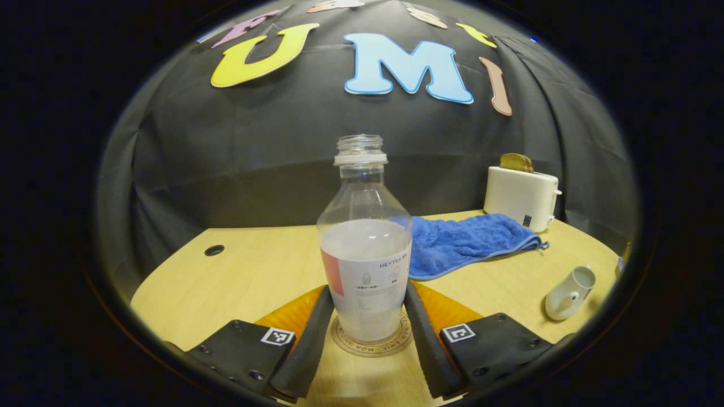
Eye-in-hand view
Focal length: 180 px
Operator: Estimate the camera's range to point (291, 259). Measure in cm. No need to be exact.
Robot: Estimated at 31 centimeters.
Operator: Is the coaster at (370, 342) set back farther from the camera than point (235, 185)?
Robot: no
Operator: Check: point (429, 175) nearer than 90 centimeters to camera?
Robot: yes
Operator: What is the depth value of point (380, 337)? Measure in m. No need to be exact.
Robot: Depth: 0.12 meters.
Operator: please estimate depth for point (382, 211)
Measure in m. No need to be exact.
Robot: 0.10 meters from the camera.
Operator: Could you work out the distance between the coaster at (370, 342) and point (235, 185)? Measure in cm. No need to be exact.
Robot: About 47 centimeters apart.
